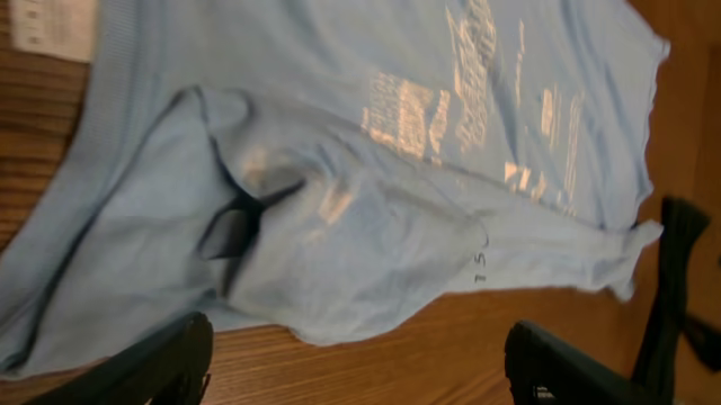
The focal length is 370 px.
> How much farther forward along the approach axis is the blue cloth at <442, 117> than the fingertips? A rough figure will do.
20cm
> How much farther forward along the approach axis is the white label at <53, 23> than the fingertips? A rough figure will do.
8cm
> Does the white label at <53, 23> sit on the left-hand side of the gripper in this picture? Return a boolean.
true
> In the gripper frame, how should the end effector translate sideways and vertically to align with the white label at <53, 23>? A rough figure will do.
11cm to the left; 7cm up
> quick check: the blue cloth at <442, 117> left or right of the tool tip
right
